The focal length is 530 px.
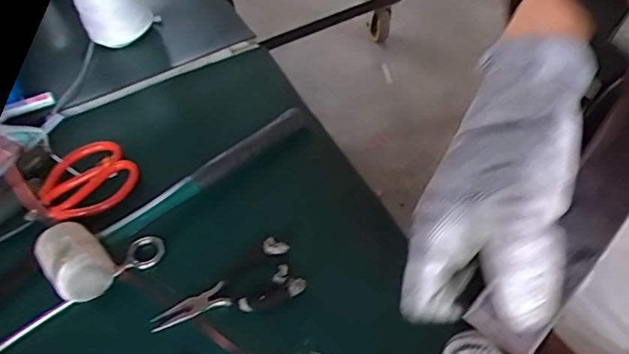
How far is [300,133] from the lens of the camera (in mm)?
556

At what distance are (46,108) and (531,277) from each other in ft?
1.835

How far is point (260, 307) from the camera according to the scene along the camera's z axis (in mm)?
443

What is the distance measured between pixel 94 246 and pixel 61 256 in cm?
2.6

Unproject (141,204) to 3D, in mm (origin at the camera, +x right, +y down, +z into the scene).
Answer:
(-164, 26, 503)

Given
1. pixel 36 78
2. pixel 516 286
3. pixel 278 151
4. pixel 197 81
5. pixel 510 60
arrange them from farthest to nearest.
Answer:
1. pixel 36 78
2. pixel 197 81
3. pixel 278 151
4. pixel 510 60
5. pixel 516 286

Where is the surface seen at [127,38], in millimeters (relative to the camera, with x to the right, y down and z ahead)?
(-258, -191, 733)

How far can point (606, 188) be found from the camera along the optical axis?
0.727 ft

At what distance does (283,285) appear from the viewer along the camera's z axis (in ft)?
1.483

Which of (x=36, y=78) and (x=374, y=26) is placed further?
(x=374, y=26)

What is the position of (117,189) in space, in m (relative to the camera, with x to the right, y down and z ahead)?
(-0.198, 0.012, 0.533)

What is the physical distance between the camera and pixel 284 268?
465 mm

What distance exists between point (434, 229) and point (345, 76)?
4.554ft

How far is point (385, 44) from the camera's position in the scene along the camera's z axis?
1745 millimetres

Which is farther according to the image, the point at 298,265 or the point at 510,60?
the point at 298,265

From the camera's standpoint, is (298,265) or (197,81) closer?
(298,265)

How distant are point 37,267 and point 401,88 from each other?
4.304ft

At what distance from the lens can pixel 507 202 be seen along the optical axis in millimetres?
206

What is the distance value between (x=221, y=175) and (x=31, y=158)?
20.3 cm

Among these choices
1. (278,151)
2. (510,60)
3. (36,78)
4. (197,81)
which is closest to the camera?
(510,60)

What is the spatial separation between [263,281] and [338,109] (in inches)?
43.81

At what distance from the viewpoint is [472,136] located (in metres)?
0.232

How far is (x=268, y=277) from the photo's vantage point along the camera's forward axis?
46.3cm
